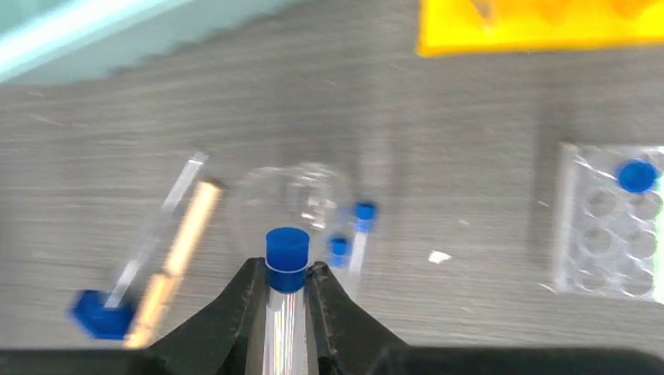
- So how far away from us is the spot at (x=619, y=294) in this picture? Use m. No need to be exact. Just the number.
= 0.28
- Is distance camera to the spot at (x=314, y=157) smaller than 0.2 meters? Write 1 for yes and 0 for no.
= 0
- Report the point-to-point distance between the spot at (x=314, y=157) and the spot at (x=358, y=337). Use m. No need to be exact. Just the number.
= 0.25
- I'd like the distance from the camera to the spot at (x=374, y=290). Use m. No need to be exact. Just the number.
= 0.32
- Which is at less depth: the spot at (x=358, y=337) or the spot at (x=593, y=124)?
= spot at (x=358, y=337)
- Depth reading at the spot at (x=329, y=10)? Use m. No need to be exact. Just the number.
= 0.31
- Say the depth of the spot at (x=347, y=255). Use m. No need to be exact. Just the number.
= 0.33
